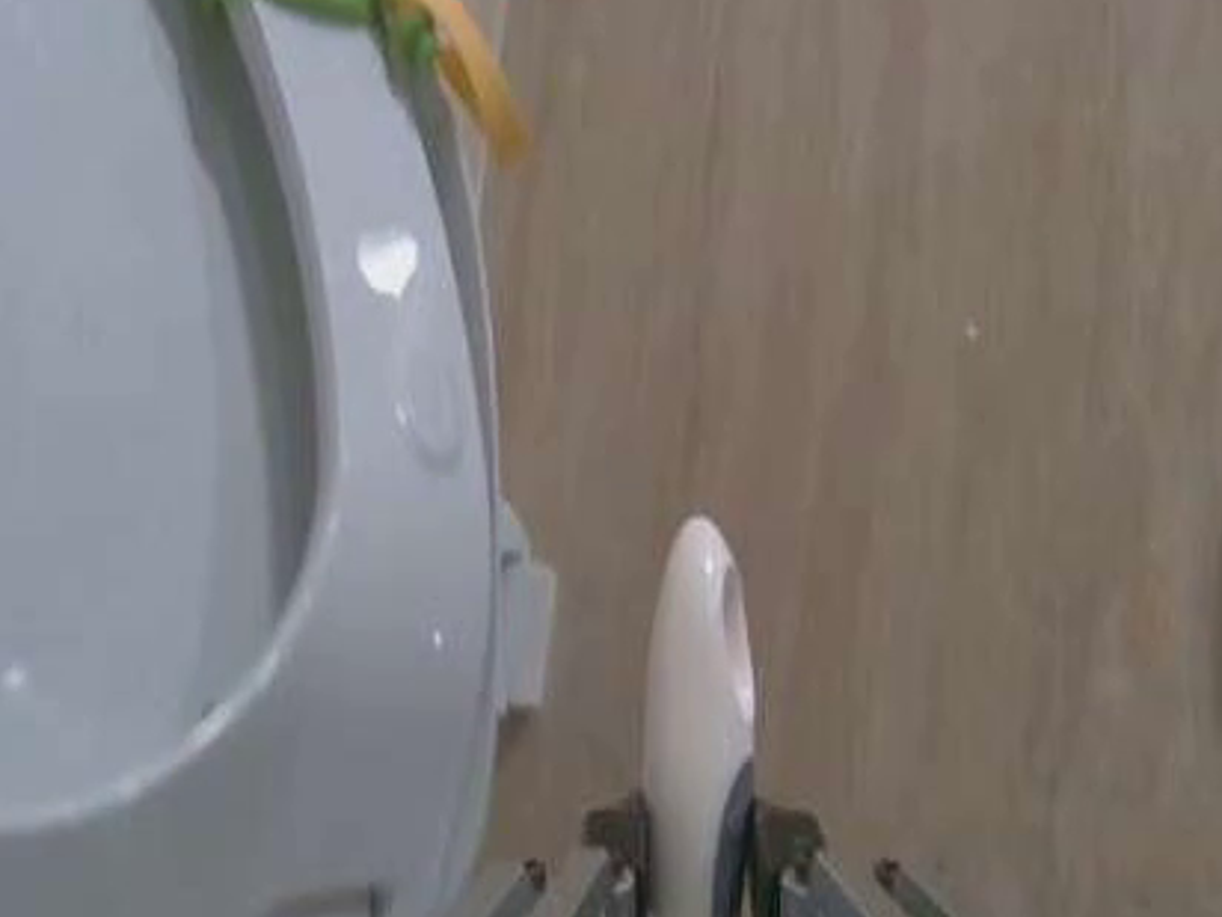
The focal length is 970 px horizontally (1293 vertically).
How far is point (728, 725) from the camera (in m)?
0.198
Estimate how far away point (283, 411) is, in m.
0.404
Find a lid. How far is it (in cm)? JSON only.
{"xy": [404, 316], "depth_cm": 42.5}
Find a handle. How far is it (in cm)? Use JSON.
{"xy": [692, 681], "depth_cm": 19.9}
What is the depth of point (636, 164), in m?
0.823
